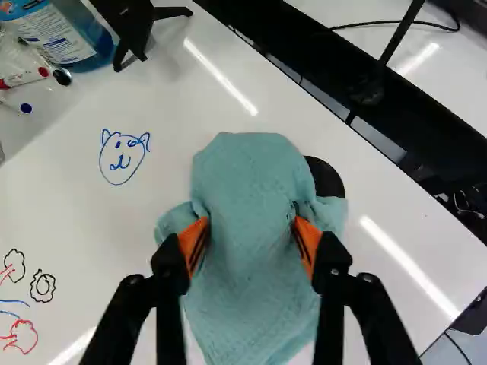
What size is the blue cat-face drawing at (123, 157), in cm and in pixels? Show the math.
Actual size ~ 7.5 cm
Opposite edges: (122, 184), (125, 133)
Size in pixels = sqrt((125 - 122)**2 + (184 - 133)**2) = 51 px
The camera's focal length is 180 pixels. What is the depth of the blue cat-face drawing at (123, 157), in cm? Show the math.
Distance = focal length * actual size / size in pixels = 180 * 7.5 / 51 = 26.5 cm
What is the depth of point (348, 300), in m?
0.110
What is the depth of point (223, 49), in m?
0.269
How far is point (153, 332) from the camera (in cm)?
20.3
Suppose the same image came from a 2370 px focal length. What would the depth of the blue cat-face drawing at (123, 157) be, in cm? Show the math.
Distance = focal length * actual size / size in pixels = 2370 * 7.5 / 51 = 348.5 cm
